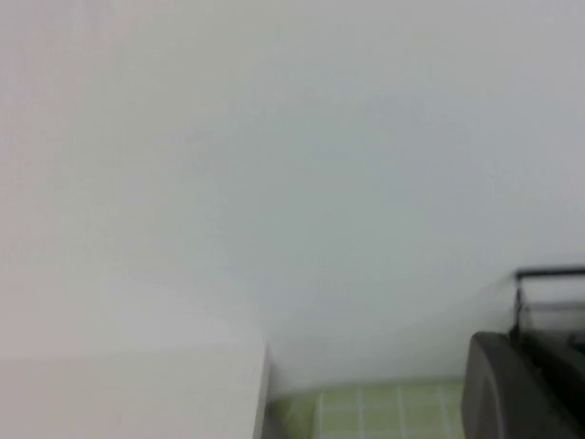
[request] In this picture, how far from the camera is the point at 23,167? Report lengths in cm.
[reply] 61.8cm
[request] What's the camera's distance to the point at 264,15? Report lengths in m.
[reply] 0.502m
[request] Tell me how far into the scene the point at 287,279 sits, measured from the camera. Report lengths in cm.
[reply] 69.5cm
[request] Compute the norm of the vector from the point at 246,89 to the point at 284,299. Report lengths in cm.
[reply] 28.3cm
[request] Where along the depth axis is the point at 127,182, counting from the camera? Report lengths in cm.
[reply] 62.2cm
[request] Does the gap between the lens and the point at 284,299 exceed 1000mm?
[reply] no
